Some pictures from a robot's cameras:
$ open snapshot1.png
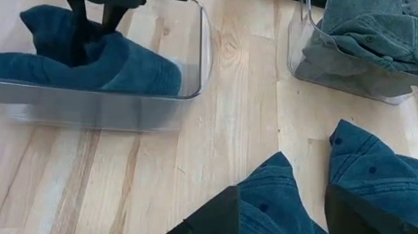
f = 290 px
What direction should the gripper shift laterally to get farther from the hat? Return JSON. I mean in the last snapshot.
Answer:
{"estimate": "left"}
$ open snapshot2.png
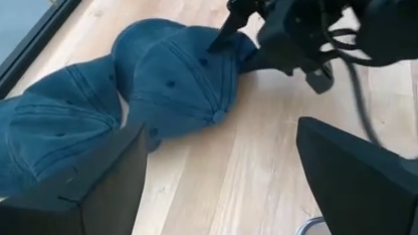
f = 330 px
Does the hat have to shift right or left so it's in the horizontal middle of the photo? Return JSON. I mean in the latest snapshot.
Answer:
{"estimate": "right"}
